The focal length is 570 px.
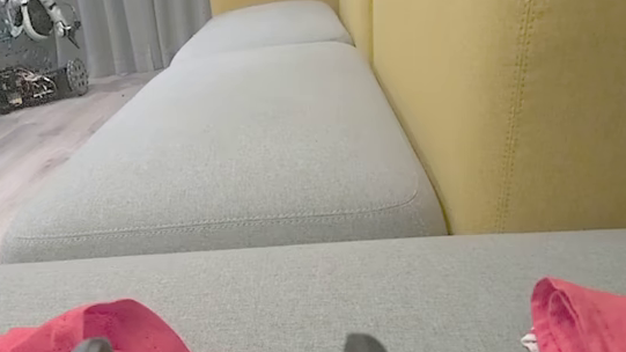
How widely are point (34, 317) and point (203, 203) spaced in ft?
1.01

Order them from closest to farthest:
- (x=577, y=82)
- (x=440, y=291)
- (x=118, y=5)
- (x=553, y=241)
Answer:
(x=440, y=291), (x=553, y=241), (x=577, y=82), (x=118, y=5)

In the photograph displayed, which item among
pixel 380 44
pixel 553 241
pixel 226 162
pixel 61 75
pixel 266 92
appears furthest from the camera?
pixel 61 75

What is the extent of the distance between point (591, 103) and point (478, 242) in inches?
6.91

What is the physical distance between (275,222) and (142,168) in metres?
0.22

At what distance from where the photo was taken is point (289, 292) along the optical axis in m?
0.41

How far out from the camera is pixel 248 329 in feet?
1.18

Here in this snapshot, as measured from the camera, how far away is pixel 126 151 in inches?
32.85

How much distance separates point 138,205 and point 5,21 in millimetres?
3255

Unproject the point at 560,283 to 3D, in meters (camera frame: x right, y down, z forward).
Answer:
(0.133, 0.059, 0.326)

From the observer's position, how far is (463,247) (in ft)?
1.57

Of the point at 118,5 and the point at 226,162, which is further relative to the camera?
the point at 118,5

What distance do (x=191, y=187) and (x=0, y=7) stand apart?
330.7 cm

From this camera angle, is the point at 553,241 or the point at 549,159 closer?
the point at 553,241

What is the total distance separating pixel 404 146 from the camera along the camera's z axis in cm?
83.4

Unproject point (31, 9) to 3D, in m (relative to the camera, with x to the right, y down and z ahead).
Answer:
(-1.593, -0.949, 3.298)

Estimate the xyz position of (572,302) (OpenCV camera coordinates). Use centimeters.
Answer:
(13.3, 6.6, 30.9)

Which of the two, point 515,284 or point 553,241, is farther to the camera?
point 553,241

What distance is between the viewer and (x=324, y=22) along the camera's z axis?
213.5 cm

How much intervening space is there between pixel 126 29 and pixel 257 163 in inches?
133.63

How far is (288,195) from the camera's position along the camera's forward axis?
0.68 meters

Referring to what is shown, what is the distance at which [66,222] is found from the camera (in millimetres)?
678

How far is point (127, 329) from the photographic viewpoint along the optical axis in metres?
0.26
